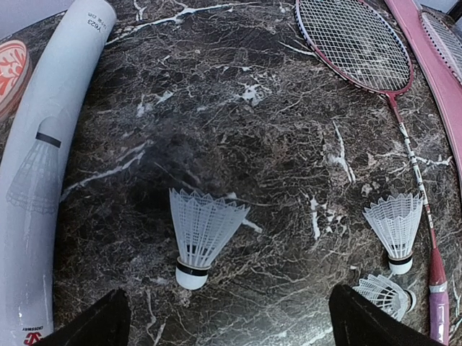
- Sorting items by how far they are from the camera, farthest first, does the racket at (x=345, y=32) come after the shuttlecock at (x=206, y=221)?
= no
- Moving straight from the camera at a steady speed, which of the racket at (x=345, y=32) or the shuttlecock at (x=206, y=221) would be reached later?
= the racket
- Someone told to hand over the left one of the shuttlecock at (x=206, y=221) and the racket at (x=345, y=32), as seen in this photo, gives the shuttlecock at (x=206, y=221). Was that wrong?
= no
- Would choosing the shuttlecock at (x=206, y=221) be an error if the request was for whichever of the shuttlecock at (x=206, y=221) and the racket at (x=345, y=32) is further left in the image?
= no
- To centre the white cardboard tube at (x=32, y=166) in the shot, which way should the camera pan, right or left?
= left
